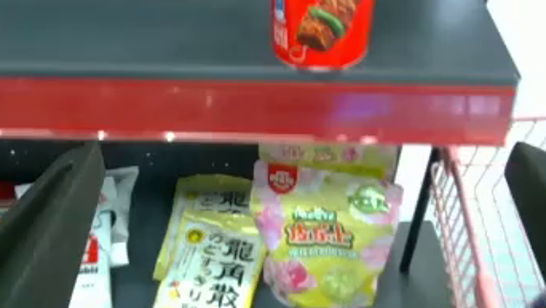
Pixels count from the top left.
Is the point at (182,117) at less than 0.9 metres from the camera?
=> Yes
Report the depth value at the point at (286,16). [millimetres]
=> 327 millimetres
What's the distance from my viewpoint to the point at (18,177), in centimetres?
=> 85.0 centimetres
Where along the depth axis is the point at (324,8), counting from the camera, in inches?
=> 12.5 inches
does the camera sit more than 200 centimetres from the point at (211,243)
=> No
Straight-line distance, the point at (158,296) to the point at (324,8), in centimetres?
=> 48.2 centimetres
